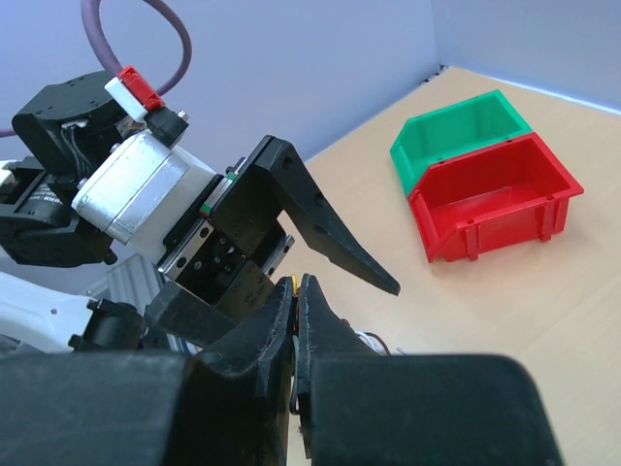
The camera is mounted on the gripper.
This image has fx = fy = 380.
[request] Grasp planning: width of the red plastic bin? Tell me briefly.
[reply] Looks like 129 mm.
[request] Depth reading at the red plastic bin? Tell me briefly.
[reply] About 539 mm.
